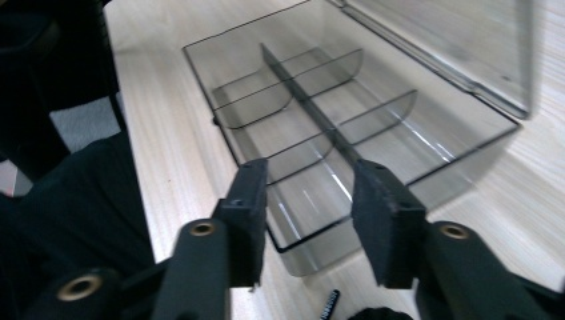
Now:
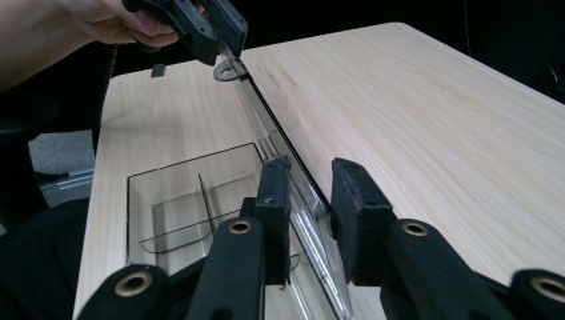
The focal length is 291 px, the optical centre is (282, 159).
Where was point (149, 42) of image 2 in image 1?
out of view
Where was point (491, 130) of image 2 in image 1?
out of view
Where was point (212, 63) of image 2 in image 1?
out of view
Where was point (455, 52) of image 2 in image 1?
out of view
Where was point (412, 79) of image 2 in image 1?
out of view
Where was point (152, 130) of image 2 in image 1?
[172, 36]
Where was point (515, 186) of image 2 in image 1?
out of view
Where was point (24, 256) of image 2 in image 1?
[67, 192]
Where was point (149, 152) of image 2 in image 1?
[177, 56]
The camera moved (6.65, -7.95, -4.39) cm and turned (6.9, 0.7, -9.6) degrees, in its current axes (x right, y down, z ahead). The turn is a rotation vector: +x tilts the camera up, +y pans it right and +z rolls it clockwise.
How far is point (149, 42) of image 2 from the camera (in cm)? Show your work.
In image 1: out of view, so can't triangulate
Depth by eye ≈ 25.9 cm
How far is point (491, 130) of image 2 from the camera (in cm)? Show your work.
In image 1: out of view, so can't triangulate
Depth by eye ≈ 36.0 cm
